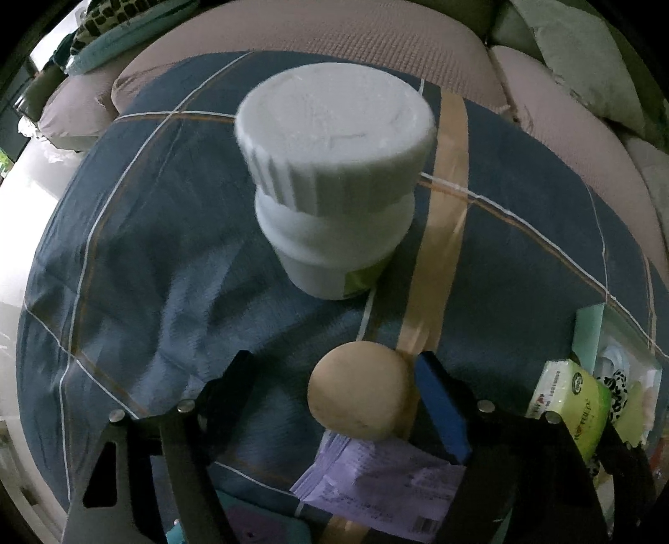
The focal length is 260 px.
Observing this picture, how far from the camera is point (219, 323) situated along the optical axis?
0.127m

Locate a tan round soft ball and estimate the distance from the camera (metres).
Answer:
(361,389), 0.108 metres

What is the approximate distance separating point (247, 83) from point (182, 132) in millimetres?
79

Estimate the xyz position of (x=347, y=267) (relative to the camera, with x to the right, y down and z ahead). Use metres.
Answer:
(0.005, -0.007, 0.085)

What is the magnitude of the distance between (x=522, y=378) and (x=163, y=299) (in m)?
0.228

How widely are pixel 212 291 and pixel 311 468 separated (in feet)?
0.364

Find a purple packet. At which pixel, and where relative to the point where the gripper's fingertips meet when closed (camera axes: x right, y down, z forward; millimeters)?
(376, 481), offset (22, 62, -30)

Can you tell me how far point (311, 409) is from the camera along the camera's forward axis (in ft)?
0.363

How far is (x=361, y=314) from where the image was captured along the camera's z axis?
0.133 metres

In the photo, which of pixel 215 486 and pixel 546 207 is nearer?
pixel 215 486

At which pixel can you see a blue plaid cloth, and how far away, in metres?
(167, 272), 0.131 metres

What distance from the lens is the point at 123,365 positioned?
0.116 metres

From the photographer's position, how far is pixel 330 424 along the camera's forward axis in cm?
10.8

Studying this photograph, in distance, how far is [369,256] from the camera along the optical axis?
0.083 meters

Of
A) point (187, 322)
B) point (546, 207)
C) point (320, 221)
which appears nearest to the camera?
point (320, 221)

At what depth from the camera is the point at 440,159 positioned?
0.155 m

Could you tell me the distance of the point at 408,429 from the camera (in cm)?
11.9

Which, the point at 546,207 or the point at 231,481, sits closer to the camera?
the point at 231,481

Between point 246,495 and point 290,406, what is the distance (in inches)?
2.67

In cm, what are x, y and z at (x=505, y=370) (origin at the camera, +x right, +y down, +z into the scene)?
(10.5, 5.1, 12.6)

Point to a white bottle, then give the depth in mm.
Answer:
(334, 184), 49 mm
